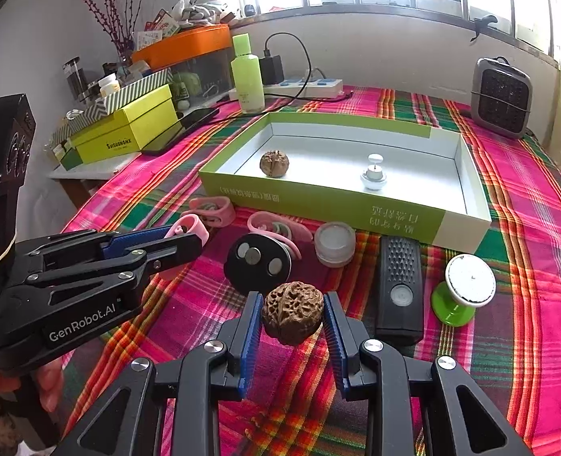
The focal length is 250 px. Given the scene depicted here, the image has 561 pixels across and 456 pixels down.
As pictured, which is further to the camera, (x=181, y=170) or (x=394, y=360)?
(x=181, y=170)

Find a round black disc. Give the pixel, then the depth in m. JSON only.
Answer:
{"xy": [259, 264], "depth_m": 0.153}

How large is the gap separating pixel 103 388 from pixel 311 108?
0.451m

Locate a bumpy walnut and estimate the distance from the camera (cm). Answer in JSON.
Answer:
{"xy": [293, 318], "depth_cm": 9.7}

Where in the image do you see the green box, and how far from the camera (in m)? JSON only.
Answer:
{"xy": [332, 205], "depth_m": 0.174}

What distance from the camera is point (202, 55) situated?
19.58 inches

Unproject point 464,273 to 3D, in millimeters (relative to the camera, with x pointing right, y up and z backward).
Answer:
(100, -24, -106)

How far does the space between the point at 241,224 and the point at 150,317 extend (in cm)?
10.6

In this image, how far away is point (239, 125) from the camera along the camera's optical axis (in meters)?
0.380

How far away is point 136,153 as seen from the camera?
0.406 metres

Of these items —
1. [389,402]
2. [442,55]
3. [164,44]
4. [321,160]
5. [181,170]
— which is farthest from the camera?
[164,44]

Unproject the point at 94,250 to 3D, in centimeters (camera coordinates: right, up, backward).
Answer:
(-12.4, -1.3, -13.0)

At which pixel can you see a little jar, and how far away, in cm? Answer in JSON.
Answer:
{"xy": [335, 244], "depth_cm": 15.3}

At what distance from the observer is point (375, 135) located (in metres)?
0.258

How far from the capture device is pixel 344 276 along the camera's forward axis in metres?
0.156

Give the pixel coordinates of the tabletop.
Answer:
[532, 309]

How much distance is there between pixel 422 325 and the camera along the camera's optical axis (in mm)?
103

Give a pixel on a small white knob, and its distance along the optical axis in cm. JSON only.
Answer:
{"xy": [374, 175], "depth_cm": 19.8}

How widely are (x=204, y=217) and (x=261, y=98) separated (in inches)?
12.19

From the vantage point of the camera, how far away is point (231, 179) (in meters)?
0.200

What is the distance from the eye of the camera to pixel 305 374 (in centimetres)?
11.5

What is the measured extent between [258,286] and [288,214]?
7.3 cm
